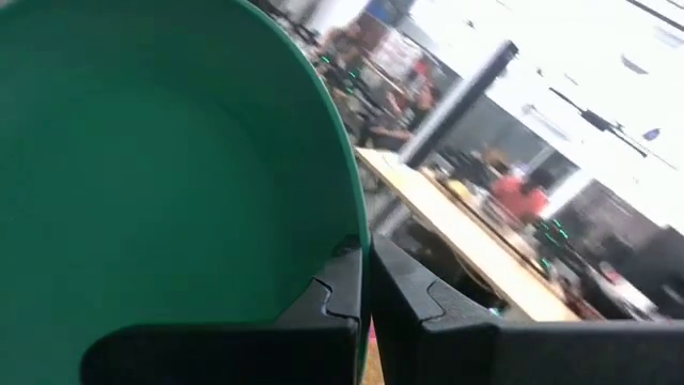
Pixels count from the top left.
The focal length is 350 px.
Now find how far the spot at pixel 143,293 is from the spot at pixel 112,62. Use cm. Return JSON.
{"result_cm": 9.4}
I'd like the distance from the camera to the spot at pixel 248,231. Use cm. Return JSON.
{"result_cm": 14.3}
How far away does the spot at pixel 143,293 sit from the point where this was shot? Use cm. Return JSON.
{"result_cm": 14.3}
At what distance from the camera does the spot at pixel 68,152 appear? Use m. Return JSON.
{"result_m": 0.140}
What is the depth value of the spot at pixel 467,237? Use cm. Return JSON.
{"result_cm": 188.7}
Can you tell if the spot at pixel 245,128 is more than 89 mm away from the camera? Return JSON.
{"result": true}
